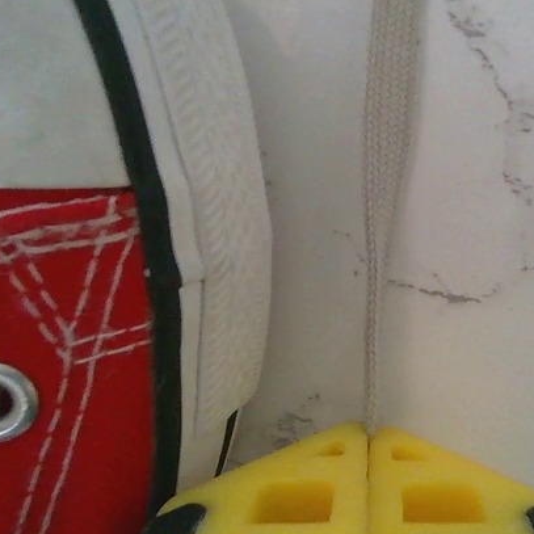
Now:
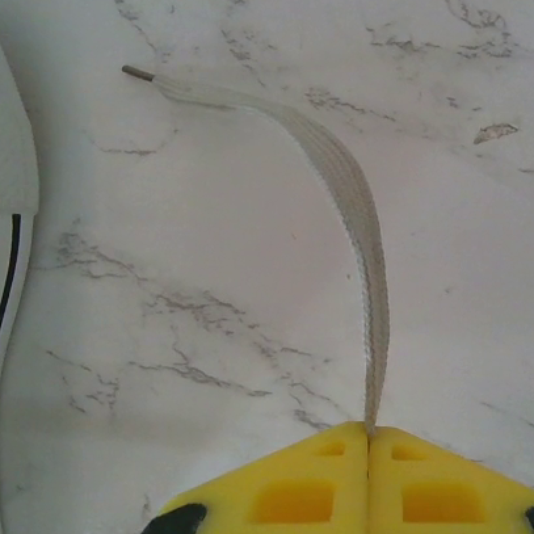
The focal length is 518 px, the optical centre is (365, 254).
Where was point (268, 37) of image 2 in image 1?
out of view
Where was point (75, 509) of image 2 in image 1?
out of view
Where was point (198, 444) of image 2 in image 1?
out of view
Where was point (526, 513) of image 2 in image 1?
on the gripper
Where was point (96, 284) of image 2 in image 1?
hidden
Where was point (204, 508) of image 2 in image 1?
on the gripper
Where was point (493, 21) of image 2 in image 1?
out of view
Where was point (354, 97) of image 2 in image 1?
out of view
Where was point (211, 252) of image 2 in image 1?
out of view
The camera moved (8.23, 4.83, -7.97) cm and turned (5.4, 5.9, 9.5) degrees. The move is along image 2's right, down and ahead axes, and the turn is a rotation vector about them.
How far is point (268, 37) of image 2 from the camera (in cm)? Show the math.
Same point in image 1: out of view, so can't triangulate
Depth ~ 17.2 cm
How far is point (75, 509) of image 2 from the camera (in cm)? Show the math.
Same point in image 1: out of view, so can't triangulate
Depth ~ 16.8 cm
